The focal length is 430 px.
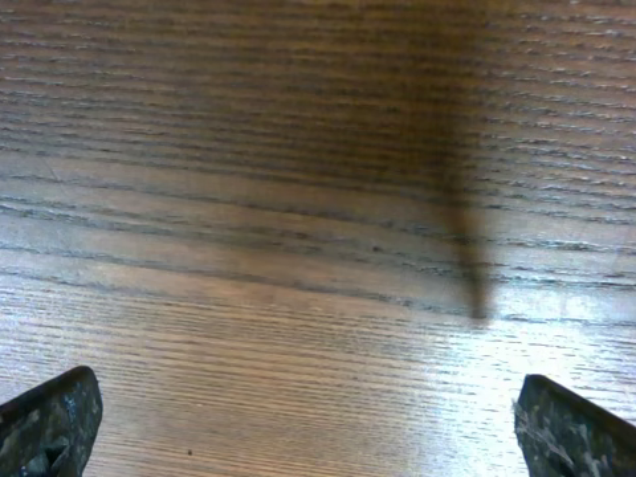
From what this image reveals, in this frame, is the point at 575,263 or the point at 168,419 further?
the point at 168,419

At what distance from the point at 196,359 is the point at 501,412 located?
88mm

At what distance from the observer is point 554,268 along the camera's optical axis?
4.06 inches

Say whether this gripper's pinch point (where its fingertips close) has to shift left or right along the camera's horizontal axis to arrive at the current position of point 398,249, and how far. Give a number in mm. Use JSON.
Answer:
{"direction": "right", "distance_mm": 21}

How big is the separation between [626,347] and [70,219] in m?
0.147

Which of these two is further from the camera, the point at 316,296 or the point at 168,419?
the point at 168,419

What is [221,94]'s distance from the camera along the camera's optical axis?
0.095 m

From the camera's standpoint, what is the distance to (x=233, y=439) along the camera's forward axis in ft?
0.447

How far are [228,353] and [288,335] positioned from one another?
0.062 ft

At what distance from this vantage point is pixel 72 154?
0.342 feet

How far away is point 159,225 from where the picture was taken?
10.9 cm

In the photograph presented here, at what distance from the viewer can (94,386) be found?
9.3 centimetres

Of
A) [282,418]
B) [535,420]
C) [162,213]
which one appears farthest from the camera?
[282,418]

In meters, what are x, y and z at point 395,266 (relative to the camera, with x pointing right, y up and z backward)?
(0.019, -0.007, -0.107)

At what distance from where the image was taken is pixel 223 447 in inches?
5.45

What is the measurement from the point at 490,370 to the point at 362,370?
0.034 metres

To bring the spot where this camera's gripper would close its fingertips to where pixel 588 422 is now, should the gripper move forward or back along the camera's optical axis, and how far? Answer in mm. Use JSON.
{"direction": "back", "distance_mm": 22}

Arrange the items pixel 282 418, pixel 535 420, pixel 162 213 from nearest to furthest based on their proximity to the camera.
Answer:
1. pixel 535 420
2. pixel 162 213
3. pixel 282 418

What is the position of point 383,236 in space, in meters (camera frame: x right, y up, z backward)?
(0.016, 0.000, -0.104)

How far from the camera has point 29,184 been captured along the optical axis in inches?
4.27

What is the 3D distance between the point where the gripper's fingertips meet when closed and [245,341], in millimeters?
32

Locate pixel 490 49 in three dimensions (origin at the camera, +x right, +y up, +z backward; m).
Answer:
(0.035, 0.038, -0.086)

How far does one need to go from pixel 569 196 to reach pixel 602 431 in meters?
0.050

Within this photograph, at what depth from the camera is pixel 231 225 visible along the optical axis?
4.23 inches

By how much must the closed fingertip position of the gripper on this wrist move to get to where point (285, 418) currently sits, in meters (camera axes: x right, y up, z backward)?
(-0.008, -0.020, -0.036)

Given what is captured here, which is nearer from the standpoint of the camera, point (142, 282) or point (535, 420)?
point (535, 420)

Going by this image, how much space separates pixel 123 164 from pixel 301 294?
5.5 centimetres
